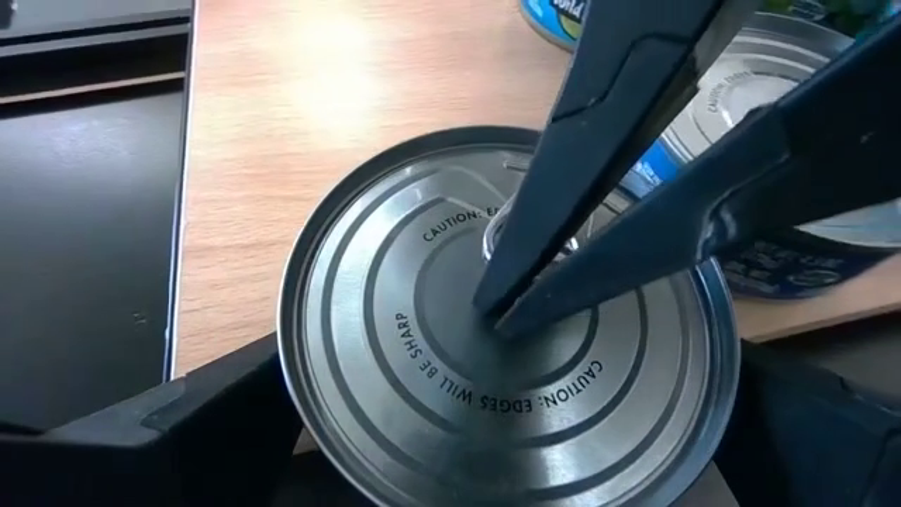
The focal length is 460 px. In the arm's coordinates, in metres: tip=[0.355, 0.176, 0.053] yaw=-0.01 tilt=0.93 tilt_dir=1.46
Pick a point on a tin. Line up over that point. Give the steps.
Tin: pixel (573, 416)
Where the gripper would land: (496, 337)
Error right in the image ~ 0.008 m
Error up in the image ~ -0.024 m
Image right, in the arm's axes = (cos(yaw), sin(yaw)) = (cos(-0.01), sin(-0.01)) = (1.000, -0.010)
Image up, in the arm's axes = (-sin(yaw), cos(yaw)) = (0.010, 1.000)
Move = error right * image right + error up * image up = 0.008 * (1.000, -0.010) + (-0.024) * (0.010, 1.000) = (0.008, -0.024) m
Target = tip + move = (0.355, 0.176) + (0.008, -0.024) = (0.363, 0.152) m
Length of the move = sqrt(0.008**2 + (-0.024)**2) = 0.025 m
Lined up before moving (within 0.02 m)? 0.025 >= 0.02, so no
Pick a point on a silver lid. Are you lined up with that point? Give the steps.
Silver lid: pixel (783, 47)
Where the gripper would land: (496, 337)
Error right in the image ~ 0.088 m
Error up in the image ~ 0.086 m
Image right, in the arm's axes = (cos(yaw), sin(yaw)) = (cos(-0.01), sin(-0.01)) = (1.000, -0.010)
Image up, in the arm's axes = (-sin(yaw), cos(yaw)) = (0.010, 1.000)
Move = error right * image right + error up * image up = 0.088 * (1.000, -0.010) + 0.086 * (0.010, 1.000) = (0.089, 0.085) m
Target = tip + move = (0.355, 0.176) + (0.089, 0.085) = (0.444, 0.261) m
Length of the move = sqrt(0.089**2 + 0.085**2) = 0.123 m
Lined up (within 0.02 m)? 0.123 >= 0.02, so no
